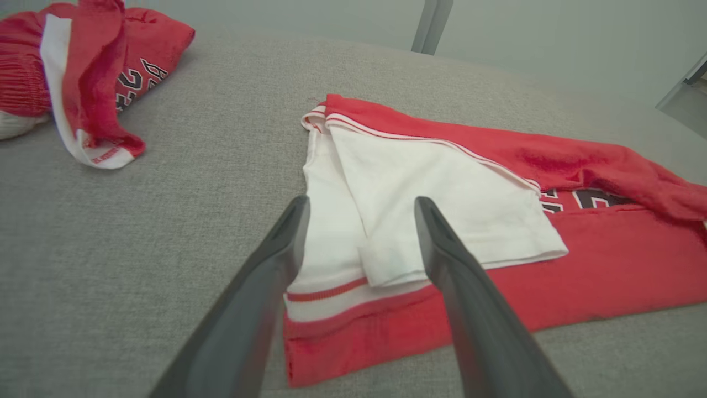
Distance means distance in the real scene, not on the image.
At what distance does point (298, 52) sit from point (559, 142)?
0.29 m

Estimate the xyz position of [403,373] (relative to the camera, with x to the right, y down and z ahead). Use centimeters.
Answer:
(2.4, 8.9, 12.9)

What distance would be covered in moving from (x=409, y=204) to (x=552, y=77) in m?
0.95

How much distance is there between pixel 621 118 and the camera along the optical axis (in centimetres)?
37.8

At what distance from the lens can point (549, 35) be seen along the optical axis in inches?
28.60

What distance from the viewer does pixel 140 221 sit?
0.473ft

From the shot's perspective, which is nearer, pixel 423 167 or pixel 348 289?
pixel 348 289

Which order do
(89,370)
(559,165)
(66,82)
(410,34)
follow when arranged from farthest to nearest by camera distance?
(410,34), (559,165), (66,82), (89,370)

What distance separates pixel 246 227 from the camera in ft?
0.51

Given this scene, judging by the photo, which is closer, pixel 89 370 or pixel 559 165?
pixel 89 370

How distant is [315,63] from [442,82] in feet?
0.50

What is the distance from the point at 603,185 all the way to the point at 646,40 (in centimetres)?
97.6

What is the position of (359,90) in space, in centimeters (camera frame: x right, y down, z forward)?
(0.6, -10.0, 27.0)

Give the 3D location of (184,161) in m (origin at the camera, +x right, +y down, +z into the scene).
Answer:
(-0.110, -0.019, 0.174)

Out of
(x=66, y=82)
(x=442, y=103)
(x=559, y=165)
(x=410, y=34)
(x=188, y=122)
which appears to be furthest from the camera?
(x=410, y=34)

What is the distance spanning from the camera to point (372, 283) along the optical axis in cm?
12.0

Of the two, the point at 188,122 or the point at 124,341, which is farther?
the point at 188,122

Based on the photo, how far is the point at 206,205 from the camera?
15.7 cm

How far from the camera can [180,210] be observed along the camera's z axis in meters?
0.15

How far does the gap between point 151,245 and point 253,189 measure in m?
0.06

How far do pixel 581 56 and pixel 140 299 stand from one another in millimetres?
1116

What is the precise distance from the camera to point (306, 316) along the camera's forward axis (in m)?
0.11

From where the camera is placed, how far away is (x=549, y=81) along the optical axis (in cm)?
43.9
